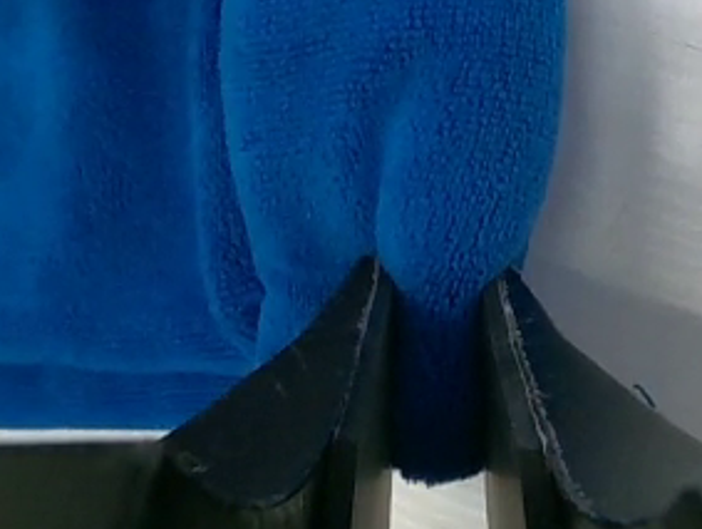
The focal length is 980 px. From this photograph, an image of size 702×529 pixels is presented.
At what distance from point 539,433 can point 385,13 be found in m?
0.078

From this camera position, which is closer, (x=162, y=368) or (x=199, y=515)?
(x=199, y=515)

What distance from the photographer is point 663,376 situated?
0.505 feet

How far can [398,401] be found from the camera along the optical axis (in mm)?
144

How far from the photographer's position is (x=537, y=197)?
0.469ft

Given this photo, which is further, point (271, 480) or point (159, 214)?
point (159, 214)

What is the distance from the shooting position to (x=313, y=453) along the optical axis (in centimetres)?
7.9

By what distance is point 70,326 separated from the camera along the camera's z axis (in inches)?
8.17

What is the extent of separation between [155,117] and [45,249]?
39 mm

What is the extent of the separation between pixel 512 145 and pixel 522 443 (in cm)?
6.4

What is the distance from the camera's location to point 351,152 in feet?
0.487

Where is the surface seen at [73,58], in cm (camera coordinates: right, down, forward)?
(-5.4, -4.0, 19.2)

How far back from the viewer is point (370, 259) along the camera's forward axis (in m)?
0.144

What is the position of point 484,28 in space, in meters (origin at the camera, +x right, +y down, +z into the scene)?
(0.019, -0.034, 0.137)

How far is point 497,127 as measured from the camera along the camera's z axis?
0.139 metres

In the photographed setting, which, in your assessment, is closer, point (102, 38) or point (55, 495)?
point (55, 495)

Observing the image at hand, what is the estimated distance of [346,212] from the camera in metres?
0.151

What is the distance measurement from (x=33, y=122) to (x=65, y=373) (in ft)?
0.177

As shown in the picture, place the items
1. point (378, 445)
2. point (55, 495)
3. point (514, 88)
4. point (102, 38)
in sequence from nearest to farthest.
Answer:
point (55, 495) < point (378, 445) < point (514, 88) < point (102, 38)

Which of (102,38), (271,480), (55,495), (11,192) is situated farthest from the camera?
(11,192)

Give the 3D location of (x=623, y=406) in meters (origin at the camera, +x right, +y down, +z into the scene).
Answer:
(0.025, 0.013, 0.089)

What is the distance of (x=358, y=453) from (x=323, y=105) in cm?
7.2
